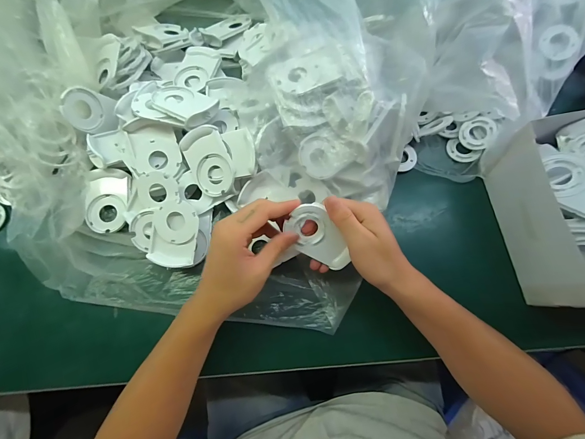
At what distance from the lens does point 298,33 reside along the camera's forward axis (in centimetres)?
32.3

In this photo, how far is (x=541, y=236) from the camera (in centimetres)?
30.4

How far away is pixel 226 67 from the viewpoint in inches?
17.73

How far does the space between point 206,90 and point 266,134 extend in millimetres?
140

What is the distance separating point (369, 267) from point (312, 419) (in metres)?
0.291

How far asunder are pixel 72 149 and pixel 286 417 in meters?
0.498

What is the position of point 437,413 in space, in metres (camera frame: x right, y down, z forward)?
(0.228, 0.303, 0.438)

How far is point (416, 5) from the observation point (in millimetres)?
344

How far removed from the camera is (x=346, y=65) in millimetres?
314

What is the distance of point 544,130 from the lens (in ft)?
1.144

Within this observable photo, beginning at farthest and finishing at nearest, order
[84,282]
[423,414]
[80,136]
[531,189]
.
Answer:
[423,414] > [80,136] > [84,282] > [531,189]

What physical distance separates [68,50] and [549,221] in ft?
1.959

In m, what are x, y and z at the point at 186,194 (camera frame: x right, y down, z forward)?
(-0.144, -0.033, 0.379)

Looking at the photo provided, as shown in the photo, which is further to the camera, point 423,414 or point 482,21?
point 423,414

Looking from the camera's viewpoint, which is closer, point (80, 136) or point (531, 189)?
point (531, 189)

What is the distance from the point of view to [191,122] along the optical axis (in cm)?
33.9

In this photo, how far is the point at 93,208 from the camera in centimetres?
37.2

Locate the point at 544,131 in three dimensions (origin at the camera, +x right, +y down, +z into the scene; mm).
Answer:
(314, -110, 348)

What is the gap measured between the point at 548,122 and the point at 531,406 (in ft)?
1.047

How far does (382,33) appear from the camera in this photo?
0.389 m

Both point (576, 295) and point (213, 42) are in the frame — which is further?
point (213, 42)

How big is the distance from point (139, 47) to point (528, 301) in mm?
625

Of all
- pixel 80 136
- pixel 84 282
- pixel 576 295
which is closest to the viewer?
pixel 576 295
